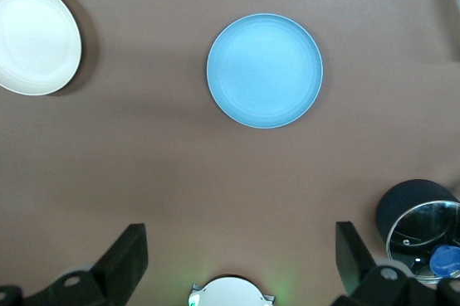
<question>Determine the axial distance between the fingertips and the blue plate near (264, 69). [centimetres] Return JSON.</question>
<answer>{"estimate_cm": 42}</answer>
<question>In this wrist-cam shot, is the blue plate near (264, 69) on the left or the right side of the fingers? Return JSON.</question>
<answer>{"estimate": "right"}</answer>
